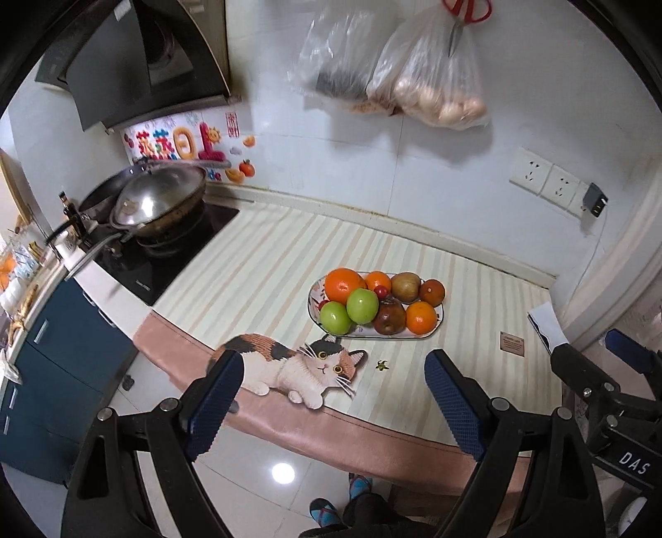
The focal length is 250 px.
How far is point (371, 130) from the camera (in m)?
0.494
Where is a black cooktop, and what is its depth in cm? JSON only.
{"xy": [143, 273], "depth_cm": 56.6}
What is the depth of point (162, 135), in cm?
68.9
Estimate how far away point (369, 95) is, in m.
0.333
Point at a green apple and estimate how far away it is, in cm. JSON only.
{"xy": [364, 301], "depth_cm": 41.8}
